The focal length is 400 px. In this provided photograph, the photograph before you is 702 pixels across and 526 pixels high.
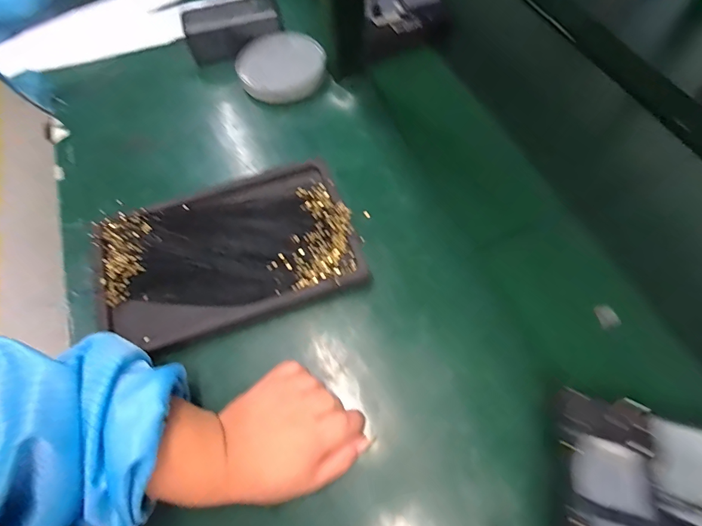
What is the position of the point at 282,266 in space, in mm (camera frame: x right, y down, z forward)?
(-66, 3, 380)

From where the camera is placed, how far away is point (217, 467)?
0.27 m

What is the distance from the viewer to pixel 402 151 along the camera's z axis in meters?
0.47

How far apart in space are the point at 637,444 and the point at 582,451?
0.141ft

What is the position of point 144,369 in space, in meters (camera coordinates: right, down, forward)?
(-0.144, 0.074, 0.279)

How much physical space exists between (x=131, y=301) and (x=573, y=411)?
0.39 m

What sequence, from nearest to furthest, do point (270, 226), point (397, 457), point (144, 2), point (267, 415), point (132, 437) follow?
point (132, 437) → point (267, 415) → point (397, 457) → point (270, 226) → point (144, 2)

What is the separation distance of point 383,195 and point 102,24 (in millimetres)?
539

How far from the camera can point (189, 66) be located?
0.51m

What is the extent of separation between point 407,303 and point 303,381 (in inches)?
4.96

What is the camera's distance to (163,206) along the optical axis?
410mm

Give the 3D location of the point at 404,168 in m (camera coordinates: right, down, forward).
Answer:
(0.061, -0.110, 0.454)

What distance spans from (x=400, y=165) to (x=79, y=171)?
367mm

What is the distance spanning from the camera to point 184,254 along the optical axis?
0.39 m

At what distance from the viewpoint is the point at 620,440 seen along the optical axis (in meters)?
0.28

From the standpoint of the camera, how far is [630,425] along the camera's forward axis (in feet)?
0.95

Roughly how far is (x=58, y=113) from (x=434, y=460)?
600 millimetres

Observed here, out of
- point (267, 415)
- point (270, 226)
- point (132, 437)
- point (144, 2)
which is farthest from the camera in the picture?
point (144, 2)

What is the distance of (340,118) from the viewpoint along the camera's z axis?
1.591 feet

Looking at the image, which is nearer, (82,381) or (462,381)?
(82,381)

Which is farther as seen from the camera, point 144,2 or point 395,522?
point 144,2

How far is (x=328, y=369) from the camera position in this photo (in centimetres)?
34.8

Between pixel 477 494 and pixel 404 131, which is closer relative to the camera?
pixel 477 494
